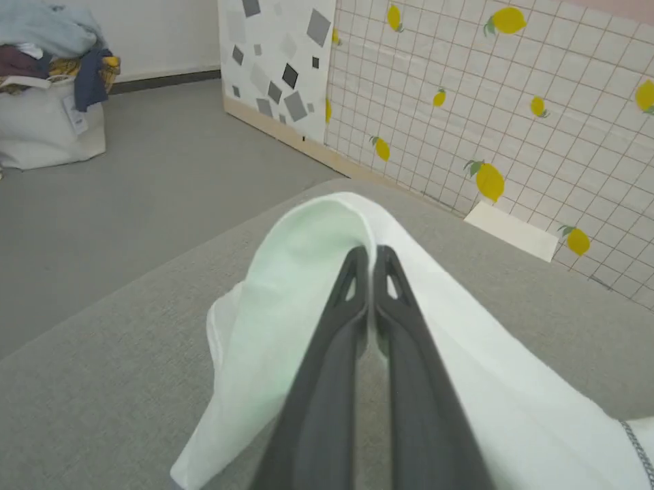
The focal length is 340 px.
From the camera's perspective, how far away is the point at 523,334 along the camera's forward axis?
0.279 m

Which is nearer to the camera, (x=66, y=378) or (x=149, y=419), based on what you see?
(x=149, y=419)

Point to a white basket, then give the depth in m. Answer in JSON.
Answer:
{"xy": [28, 122], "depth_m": 0.939}

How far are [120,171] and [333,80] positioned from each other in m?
0.720

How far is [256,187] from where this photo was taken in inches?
43.08

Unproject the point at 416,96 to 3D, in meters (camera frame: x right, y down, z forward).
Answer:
(0.242, -0.405, 0.872)

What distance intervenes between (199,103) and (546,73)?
140.4 centimetres

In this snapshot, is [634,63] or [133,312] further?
[634,63]

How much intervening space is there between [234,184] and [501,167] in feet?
2.614

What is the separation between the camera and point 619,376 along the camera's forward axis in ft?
0.830

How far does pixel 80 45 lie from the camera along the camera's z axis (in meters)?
0.941

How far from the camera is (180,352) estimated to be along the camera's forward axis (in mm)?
256

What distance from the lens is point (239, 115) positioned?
4.570 feet

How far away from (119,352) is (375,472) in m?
0.199

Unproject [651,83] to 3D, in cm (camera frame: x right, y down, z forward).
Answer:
(62.0, -31.0, 54.7)

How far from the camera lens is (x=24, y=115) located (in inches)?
36.18

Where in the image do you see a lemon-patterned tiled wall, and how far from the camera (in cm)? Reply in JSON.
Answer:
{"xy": [573, 102], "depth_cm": 64.6}

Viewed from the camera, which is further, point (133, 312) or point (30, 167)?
point (30, 167)

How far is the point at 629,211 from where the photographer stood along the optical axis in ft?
2.183
